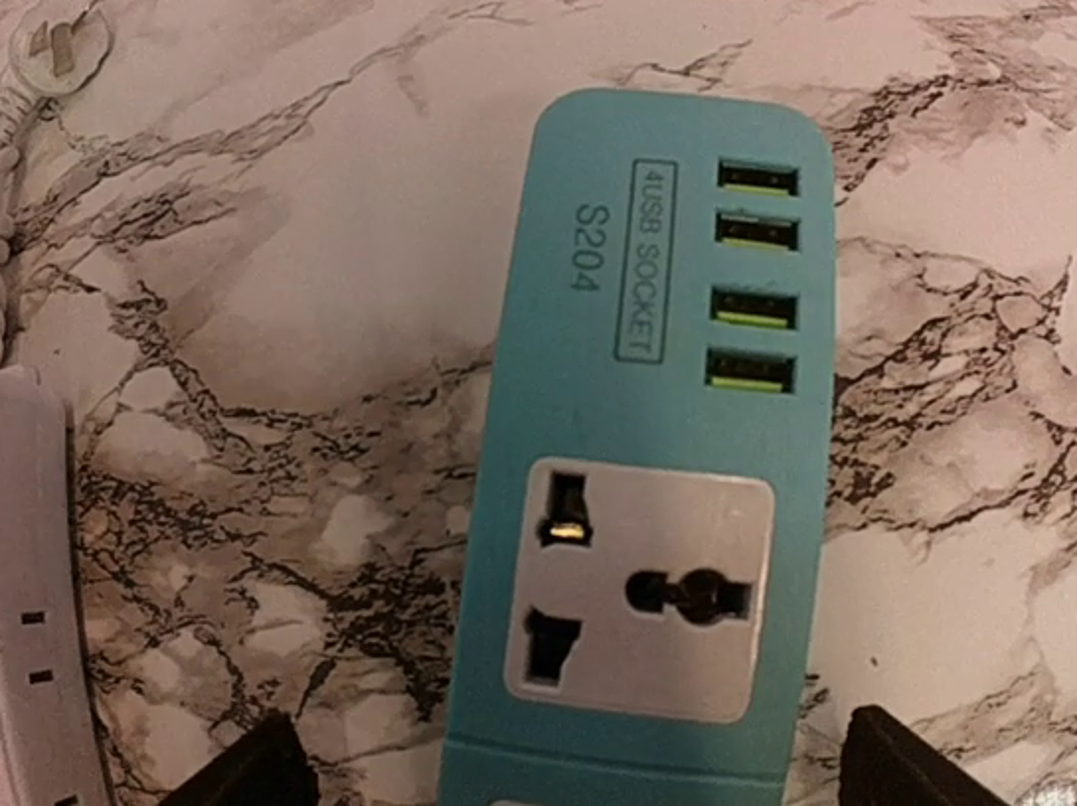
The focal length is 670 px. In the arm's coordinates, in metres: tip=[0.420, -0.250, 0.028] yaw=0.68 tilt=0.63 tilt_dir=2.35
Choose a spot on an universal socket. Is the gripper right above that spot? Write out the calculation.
Universal socket: at (637, 619)
Spot straight below the gripper: (574, 757)
Gap right in the image ≈ 0.010 m
Gap up in the image ≈ 0.023 m
Image right, in the arm's axes = (cos(yaw), sin(yaw)) = (cos(0.68), sin(0.68)) = (0.778, 0.629)
Image up, in the arm's axes = (-sin(yaw), cos(yaw)) = (-0.629, 0.778)
Move = gap right × image right + gap up × image up = 0.010 × (0.778, 0.629) + 0.023 × (-0.629, 0.778) = (-0.007, 0.024) m
Goal = tip + move = (0.420, -0.250) + (-0.007, 0.024) = (0.413, -0.226) m
Distance to move = √((-0.007)² + 0.024²) = 0.025 m
Lined up (within 0.02 m)? 0.025 ≥ 0.02, so no
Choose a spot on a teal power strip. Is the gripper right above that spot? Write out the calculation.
Teal power strip: at (655, 484)
Spot straight below the gripper: (574, 757)
Gap right in the image ≈ 0.013 m
Gap up in the image ≈ 0.041 m
Image right, in the arm's axes = (cos(yaw), sin(yaw)) = (cos(0.68), sin(0.68)) = (0.778, 0.629)
Image up, in the arm's axes = (-sin(yaw), cos(yaw)) = (-0.629, 0.778)
Move = gap right × image right + gap up × image up = 0.013 × (0.778, 0.629) + 0.041 × (-0.629, 0.778) = (-0.016, 0.040) m
Goal = tip + move = (0.420, -0.250) + (-0.016, 0.040) = (0.404, -0.210) m
Distance to move = √((-0.016)² + 0.040²) = 0.043 m
Lined up (within 0.02 m)? 0.043 ≥ 0.02, so no
